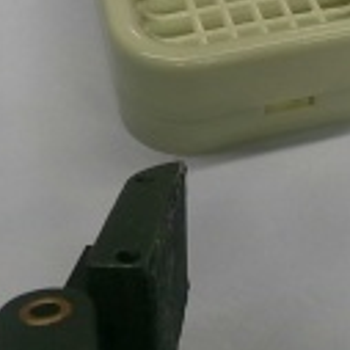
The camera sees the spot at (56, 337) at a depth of 68 millimeters.
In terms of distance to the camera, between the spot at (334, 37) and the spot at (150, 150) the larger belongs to the spot at (150, 150).
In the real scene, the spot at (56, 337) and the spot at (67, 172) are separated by 102 millimeters, point to point.
